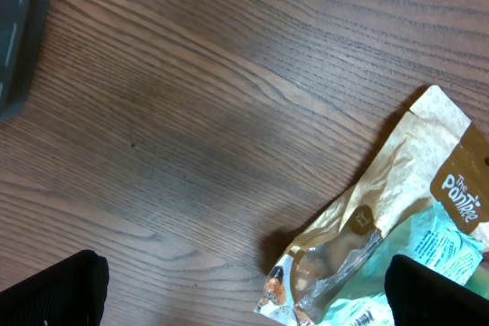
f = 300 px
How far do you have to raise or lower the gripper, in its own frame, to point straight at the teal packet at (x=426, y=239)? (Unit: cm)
Shift 6.2 centimeters down.
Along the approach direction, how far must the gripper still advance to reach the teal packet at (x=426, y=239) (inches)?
Approx. 3.4 inches.
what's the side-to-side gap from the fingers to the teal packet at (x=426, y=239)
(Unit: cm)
It's 12.6 centimeters right.
